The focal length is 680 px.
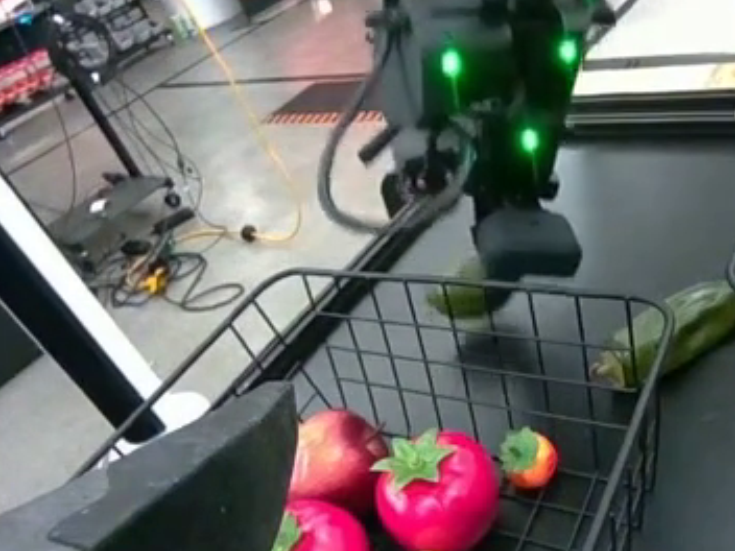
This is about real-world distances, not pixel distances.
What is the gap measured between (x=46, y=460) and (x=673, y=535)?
7.333ft

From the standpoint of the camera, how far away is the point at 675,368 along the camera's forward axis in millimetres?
437

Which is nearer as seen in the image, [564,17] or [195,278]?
[564,17]

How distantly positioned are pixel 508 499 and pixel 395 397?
141mm

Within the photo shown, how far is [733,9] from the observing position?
9.643 ft

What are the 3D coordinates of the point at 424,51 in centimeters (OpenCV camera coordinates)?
(3.1, -11.8, 35.8)

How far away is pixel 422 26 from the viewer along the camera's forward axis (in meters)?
0.358

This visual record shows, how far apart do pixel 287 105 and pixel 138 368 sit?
254.8cm

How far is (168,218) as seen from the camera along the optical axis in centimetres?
335.7

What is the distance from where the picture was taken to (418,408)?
506mm

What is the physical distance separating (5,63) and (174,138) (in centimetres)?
133.3

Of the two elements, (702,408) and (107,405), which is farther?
(107,405)

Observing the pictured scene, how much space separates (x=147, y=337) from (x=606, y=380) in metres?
2.333

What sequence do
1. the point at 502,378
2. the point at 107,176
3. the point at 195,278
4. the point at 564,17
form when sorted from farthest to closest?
the point at 107,176 → the point at 195,278 → the point at 502,378 → the point at 564,17

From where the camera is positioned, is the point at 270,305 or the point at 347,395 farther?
the point at 270,305

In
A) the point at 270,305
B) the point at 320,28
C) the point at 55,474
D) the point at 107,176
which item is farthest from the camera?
the point at 320,28

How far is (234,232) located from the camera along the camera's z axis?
3010mm

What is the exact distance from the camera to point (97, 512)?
0.068 m

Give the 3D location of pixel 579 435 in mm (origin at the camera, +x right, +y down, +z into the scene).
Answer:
(139, 105, 426)

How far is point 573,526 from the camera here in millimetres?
376

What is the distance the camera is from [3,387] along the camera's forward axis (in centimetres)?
273.0

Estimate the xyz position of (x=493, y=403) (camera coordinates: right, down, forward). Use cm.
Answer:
(9.2, 9.3, 47.9)

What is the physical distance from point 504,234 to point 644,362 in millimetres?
130
